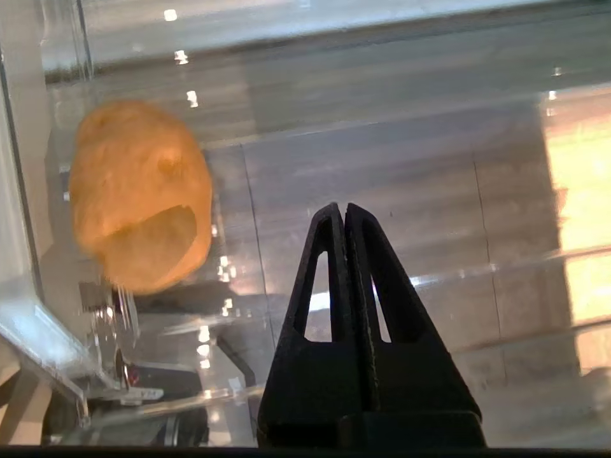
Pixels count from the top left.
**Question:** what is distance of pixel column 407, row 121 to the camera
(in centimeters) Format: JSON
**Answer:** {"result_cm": 29.6}

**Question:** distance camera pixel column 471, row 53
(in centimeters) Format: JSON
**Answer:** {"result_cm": 29.3}

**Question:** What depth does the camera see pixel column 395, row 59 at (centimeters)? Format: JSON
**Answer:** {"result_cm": 29.1}

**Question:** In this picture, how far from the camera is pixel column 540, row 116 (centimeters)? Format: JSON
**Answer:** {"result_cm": 30.1}

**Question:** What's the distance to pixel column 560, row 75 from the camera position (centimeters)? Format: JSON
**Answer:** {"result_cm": 29.8}

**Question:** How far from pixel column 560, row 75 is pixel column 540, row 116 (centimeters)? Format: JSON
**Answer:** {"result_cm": 3.2}

